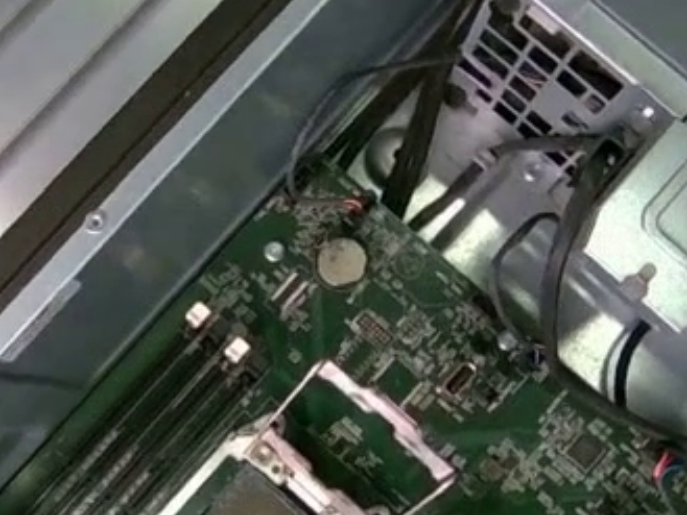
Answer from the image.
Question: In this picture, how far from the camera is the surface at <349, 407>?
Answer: 32.8 centimeters

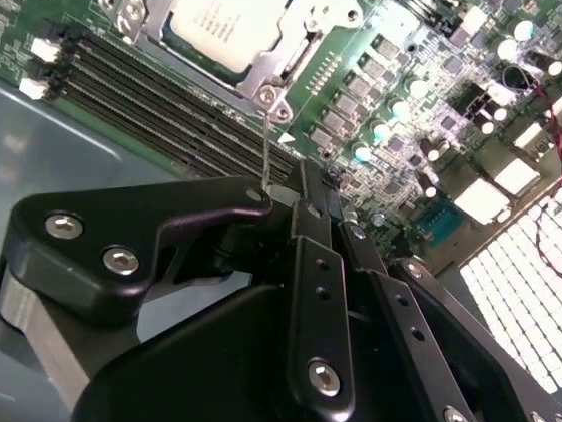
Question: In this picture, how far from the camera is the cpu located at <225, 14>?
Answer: 17.0 centimeters

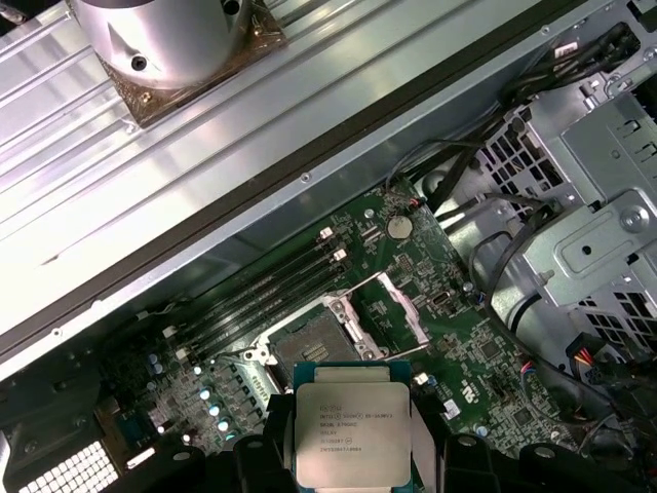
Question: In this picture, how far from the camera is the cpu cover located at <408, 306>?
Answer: 27.9 centimeters

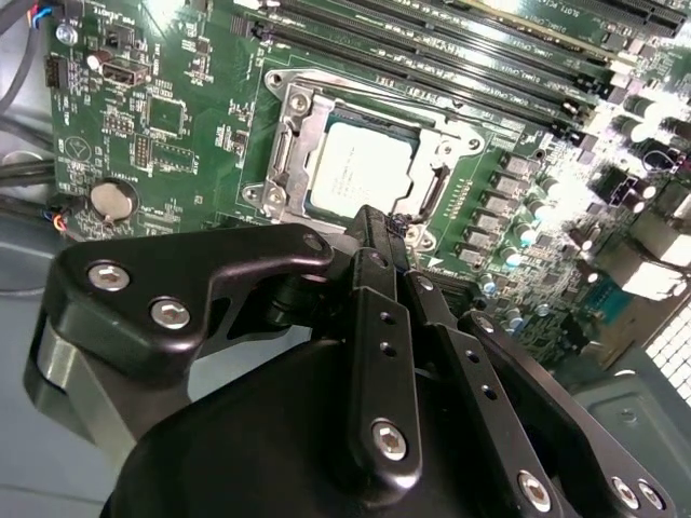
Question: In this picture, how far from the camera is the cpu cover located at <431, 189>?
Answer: 20.5 centimeters

